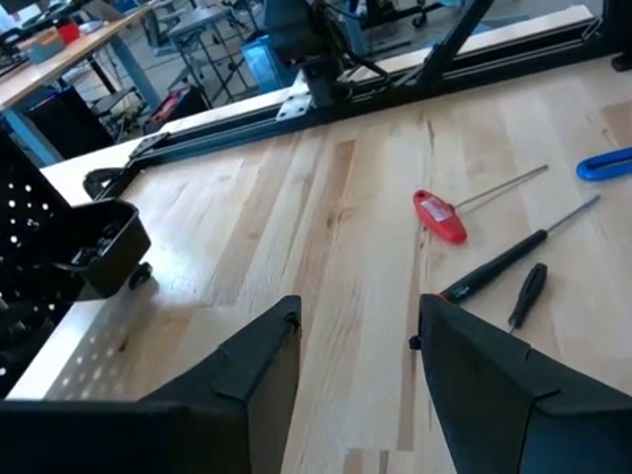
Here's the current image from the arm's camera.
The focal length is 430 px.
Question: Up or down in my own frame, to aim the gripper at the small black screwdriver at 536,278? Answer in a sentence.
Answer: In the gripper frame, pointing straight at the small black screwdriver at 536,278 requires the gripper to move down.

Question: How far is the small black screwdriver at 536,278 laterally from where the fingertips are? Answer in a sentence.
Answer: The left/right gap between the gripper fingers and the small black screwdriver at 536,278 measures 13.9 cm right.

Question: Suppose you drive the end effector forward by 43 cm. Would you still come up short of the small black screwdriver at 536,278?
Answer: no

